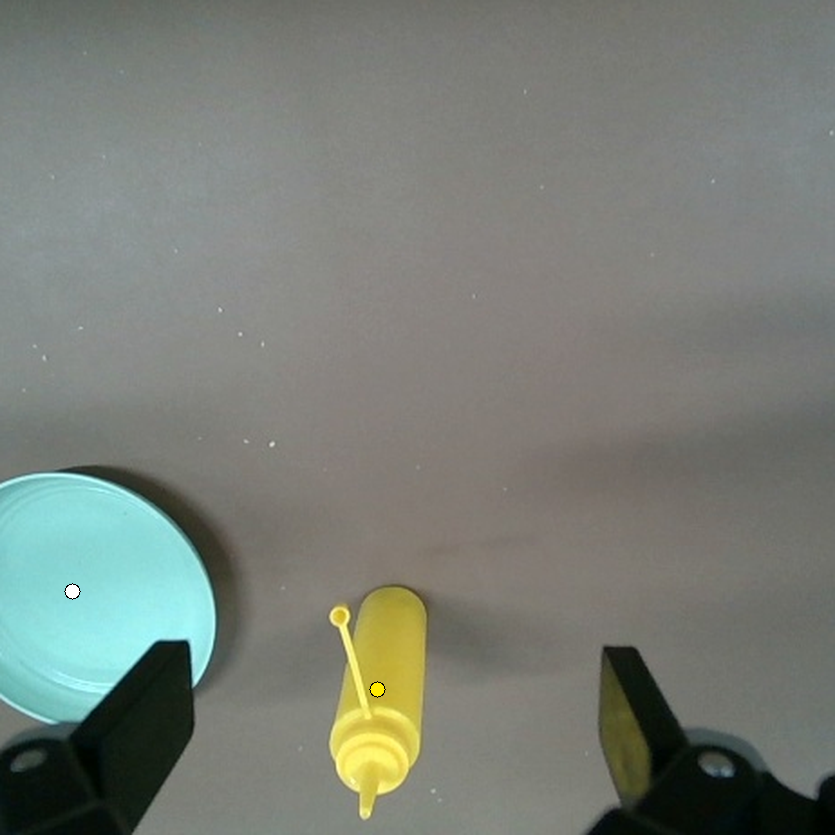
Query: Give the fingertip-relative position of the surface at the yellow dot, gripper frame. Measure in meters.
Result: 0.027 to the left, 0.120 down, 0.203 forward
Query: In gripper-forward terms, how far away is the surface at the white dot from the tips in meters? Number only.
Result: 0.333
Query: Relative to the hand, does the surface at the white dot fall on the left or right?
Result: left
